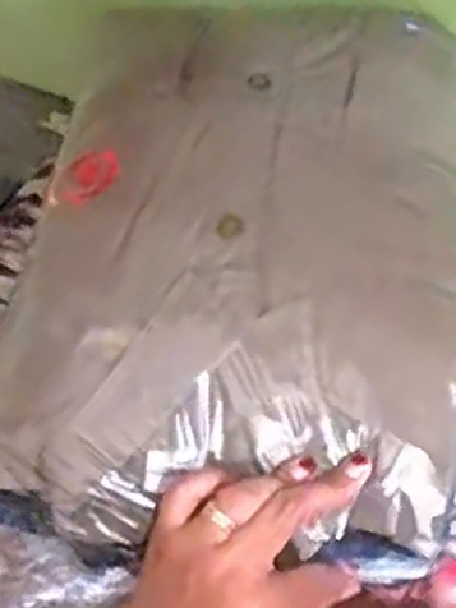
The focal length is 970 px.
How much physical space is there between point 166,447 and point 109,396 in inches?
1.59

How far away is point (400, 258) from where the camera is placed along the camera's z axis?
20.32 inches

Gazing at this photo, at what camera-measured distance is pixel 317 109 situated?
0.56 m

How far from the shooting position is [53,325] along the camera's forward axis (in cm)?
53.0

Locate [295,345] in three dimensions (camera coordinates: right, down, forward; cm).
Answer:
(3.5, 2.1, 49.5)

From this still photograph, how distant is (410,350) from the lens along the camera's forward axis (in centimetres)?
50.3

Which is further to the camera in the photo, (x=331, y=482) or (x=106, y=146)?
(x=106, y=146)

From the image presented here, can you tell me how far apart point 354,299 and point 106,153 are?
0.595 ft

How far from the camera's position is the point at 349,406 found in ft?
1.60

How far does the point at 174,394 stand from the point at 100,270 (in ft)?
0.28

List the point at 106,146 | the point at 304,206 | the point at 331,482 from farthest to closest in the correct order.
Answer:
the point at 106,146 > the point at 304,206 > the point at 331,482

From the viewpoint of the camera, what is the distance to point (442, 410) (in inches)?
19.59

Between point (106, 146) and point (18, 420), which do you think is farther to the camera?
point (106, 146)

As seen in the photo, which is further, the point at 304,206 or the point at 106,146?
the point at 106,146

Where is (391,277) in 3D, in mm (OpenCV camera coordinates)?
(87, -14, 511)

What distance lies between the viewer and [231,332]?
495 millimetres

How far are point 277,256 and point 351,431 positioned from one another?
0.10m

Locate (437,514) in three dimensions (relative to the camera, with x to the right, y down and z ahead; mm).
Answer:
(106, 107, 486)

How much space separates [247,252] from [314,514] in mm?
141

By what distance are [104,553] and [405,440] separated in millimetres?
165

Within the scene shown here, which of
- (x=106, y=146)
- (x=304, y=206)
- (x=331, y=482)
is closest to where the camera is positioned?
(x=331, y=482)

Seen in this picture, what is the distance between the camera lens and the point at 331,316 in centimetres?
49.9

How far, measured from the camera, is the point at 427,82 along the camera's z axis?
23.62 inches
